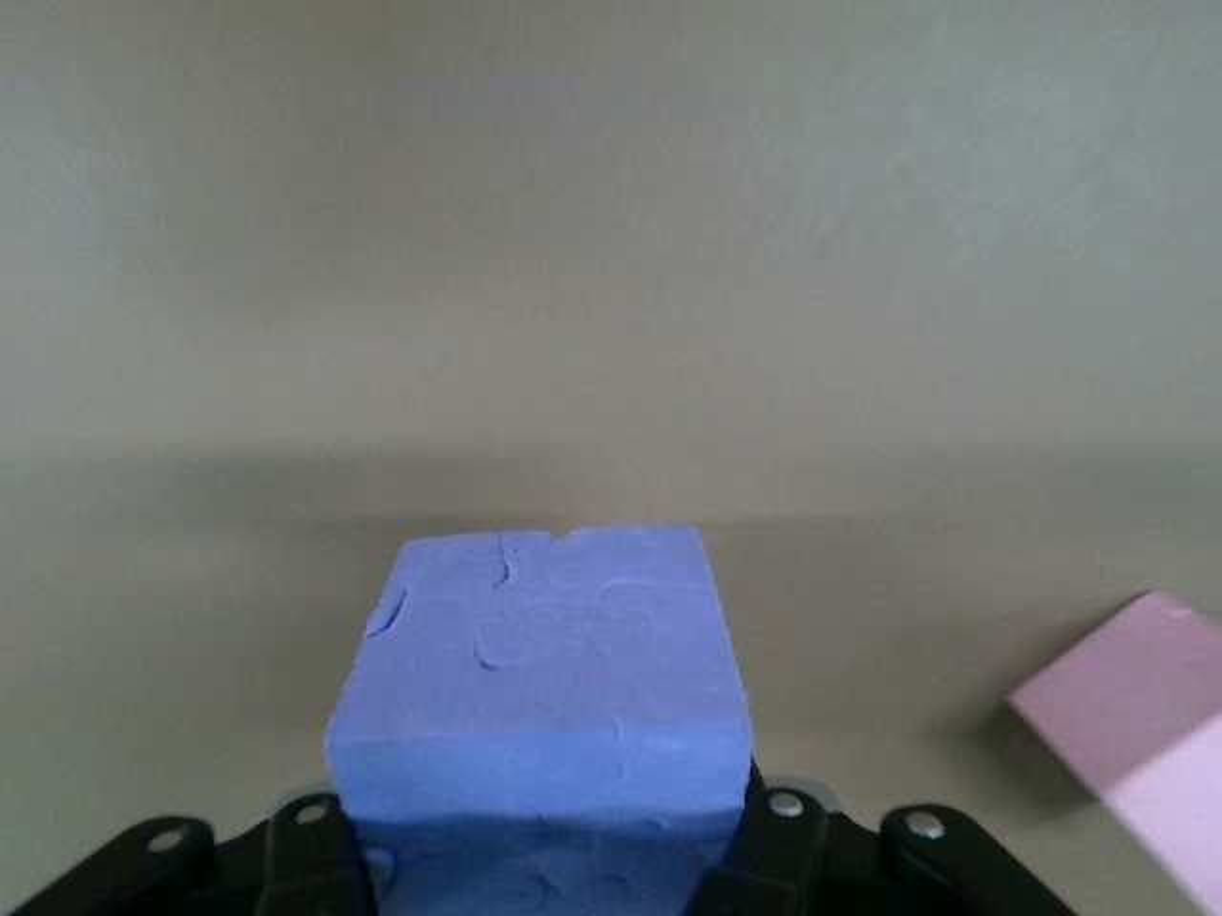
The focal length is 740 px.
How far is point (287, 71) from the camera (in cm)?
24.1
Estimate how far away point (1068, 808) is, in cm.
28.0
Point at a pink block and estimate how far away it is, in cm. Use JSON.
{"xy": [1127, 707], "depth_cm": 23.4}
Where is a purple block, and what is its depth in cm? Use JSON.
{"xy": [541, 729], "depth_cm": 10.6}
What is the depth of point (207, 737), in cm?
29.2
